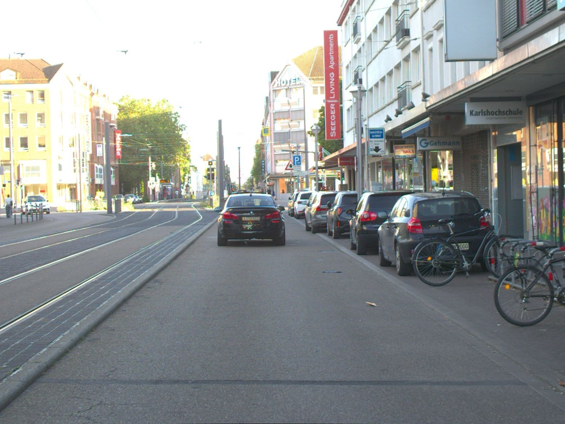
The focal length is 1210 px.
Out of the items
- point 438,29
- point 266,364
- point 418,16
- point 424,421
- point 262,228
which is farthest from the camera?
point 418,16

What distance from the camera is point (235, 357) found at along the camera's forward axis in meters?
11.4

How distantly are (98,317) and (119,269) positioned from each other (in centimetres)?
919

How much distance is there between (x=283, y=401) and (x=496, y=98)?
19.3m

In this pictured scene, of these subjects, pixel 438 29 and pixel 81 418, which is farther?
pixel 438 29

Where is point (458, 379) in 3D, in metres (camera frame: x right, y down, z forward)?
(1.46, 1.38, 10.07)

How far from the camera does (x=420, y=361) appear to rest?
11089mm

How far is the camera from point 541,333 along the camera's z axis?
506 inches

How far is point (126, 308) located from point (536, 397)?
24.4 feet

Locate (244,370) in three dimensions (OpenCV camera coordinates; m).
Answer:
(-0.33, 1.36, 10.52)

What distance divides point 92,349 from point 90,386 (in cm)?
217

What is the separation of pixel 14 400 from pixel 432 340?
17.6ft

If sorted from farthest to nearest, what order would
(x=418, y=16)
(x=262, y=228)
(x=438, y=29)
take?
(x=418, y=16)
(x=438, y=29)
(x=262, y=228)

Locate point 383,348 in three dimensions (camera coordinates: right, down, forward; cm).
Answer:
(100, 134, 1198)

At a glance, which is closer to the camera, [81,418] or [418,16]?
[81,418]

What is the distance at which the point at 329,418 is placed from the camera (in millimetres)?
8293

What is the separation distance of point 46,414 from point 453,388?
10.5ft

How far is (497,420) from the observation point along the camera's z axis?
27.0 ft

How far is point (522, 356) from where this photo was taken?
11.2 m

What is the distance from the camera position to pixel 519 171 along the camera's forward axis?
3146 cm

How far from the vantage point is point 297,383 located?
9.83 metres

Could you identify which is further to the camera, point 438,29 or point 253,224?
point 438,29

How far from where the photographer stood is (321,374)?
1028 centimetres
